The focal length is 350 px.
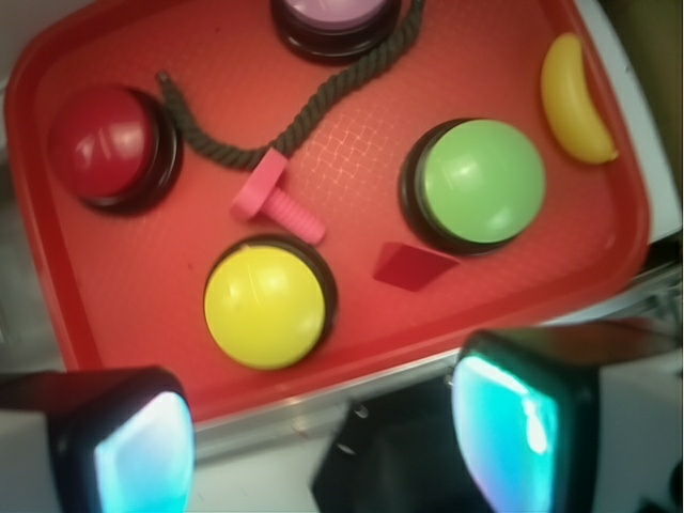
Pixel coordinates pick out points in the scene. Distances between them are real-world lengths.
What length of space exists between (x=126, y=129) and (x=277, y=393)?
0.19 meters

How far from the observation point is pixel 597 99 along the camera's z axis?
0.700 ft

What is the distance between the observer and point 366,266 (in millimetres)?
231

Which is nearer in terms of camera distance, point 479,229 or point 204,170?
point 479,229

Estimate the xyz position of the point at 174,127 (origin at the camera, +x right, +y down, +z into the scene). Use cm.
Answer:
(-9.7, -8.7, 22.4)

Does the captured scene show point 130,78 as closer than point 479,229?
No

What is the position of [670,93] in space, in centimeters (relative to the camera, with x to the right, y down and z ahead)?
(24.8, -12.1, 21.8)

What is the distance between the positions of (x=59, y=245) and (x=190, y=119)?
0.419 ft

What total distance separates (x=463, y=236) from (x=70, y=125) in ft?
0.79

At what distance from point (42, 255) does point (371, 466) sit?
10.02 inches

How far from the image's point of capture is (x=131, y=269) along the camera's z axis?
0.24 metres

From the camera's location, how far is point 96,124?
19.9 centimetres

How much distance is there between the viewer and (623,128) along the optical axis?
0.21 m

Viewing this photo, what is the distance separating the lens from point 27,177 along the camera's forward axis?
22.7 cm

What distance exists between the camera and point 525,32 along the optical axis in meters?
0.23

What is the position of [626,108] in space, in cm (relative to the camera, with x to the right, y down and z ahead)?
(21.5, -10.9, 22.8)

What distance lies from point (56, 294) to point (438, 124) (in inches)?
10.77

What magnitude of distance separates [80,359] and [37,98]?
19.2 centimetres

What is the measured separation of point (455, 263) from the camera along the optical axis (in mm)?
175

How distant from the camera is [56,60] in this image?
236 mm
